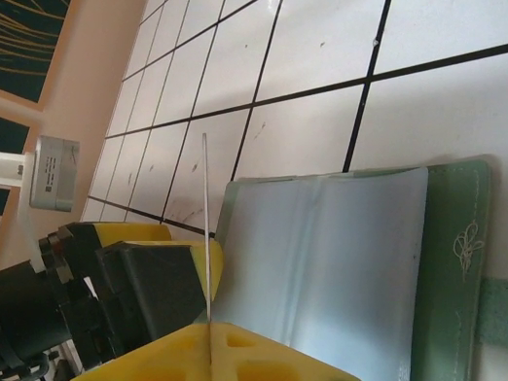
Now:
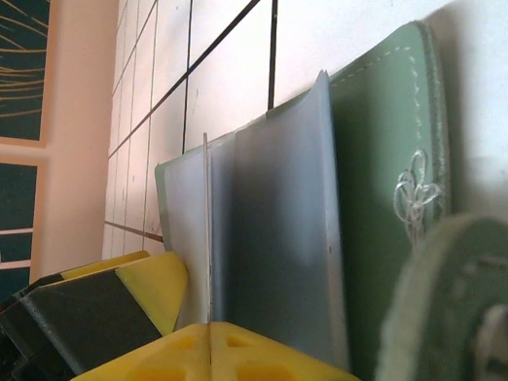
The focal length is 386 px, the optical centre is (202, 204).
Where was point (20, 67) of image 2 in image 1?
[36, 28]
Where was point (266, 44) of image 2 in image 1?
[351, 119]
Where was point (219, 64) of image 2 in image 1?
[296, 113]
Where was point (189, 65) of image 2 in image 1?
[255, 99]
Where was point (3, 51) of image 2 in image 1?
[22, 8]
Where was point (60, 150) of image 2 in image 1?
[56, 118]
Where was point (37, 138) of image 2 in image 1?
[36, 100]
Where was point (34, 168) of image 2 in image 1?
[26, 128]
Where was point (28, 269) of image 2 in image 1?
out of view
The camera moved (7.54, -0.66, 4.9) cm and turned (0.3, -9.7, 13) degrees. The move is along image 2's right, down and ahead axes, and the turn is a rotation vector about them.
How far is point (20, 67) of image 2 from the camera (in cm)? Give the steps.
Same point in image 1: (36, 28)
Lens distortion: small
Corrected for the turn = (36, 28) rotated by (-0.3, 9.7, -13) degrees = (77, 73)
Shift in x = 77 − 20 = 57 px
Pixels from centre = 77 − 202 = -125 px
Depth = (focal length × move right − pixels from centre × move ahead) / shift = (386 × 7.54 − (-125) × 4.9) / 57 = (2910.44 − (-612.5)) / 57 = 3522.94 / 57 = 61.8 cm
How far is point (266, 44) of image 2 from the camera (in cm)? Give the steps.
Same point in image 1: (351, 119)
Lens distortion: small
Corrected for the turn = (351, 119) rotated by (-0.3, 9.7, -13) degrees = (406, 73)
Shift in x = 406 − 266 = 140 px
Pixels from centre = 406 − 202 = 204 px
Depth = (focal length × move right − pixels from centre × move ahead) / shift = (386 × 7.54 − 204 × 4.9) / 140 = (2910.44 − 999.6) / 140 = 1910.84 / 140 = 13.6 cm
